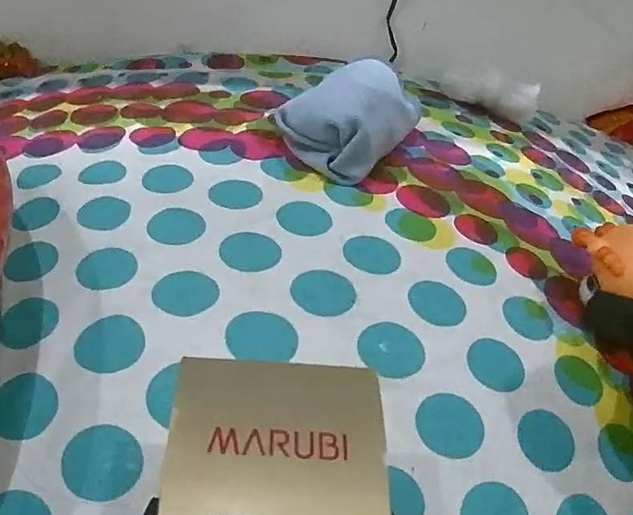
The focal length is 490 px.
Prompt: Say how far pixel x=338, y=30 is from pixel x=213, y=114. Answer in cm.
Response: 15.4 centimeters

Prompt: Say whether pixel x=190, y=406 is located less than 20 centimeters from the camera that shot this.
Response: yes

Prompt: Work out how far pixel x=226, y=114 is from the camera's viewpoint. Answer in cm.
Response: 28.6 centimeters

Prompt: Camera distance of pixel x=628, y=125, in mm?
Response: 410 millimeters

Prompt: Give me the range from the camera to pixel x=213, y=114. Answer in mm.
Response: 284 millimeters

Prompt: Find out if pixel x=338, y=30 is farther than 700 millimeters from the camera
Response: no

